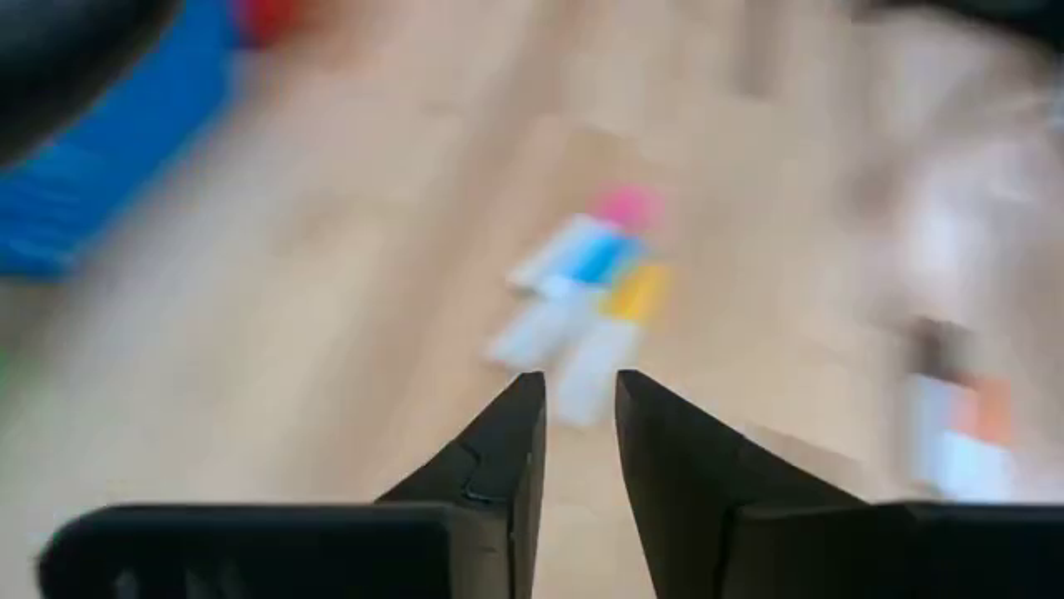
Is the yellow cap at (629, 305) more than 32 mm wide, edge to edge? no
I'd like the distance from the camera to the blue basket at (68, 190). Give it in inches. Depth: 7.2 in.
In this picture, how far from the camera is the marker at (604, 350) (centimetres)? Roughly 22.6 cm.
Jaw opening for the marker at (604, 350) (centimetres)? Maybe 2.2 cm.
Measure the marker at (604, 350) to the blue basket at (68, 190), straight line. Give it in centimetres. I get 20.2 cm.
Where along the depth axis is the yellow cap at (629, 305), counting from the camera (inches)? 9.4 in, roughly.
